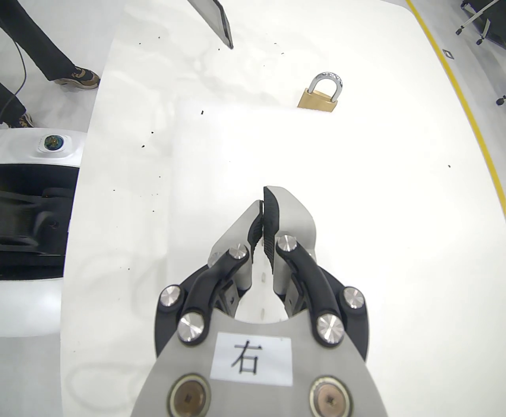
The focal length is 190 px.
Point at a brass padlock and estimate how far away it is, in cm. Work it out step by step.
Location: (315, 100)
Edges: (315, 109), (330, 72)
Apparent span = sqrt((330 - 315)**2 + (109 - 72)**2) = 40 px
True span ~ 4.5 cm
Depth = focal length * true span / apparent span = 190 * 4.5 / 40 = 21.4 cm
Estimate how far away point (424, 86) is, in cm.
31.0
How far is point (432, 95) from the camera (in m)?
0.306
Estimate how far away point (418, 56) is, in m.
0.336
